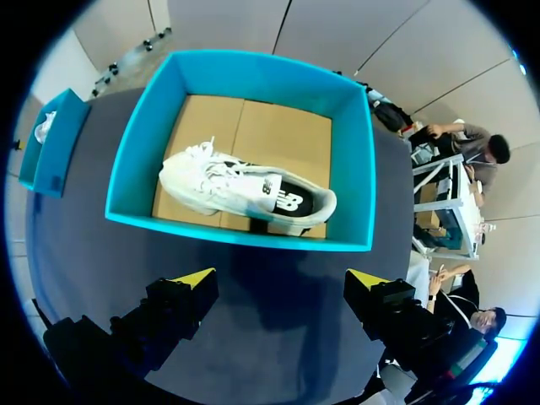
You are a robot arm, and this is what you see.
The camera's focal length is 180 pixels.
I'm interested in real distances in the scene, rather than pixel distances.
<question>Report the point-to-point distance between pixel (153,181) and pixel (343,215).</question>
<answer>36.1 cm</answer>
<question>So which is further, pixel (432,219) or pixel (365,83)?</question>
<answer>Pixel (365,83)</answer>
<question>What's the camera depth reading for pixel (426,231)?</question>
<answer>100.3 cm</answer>
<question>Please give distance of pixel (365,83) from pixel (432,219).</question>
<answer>144.6 cm</answer>
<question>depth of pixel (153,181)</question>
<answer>27.4 cm</answer>
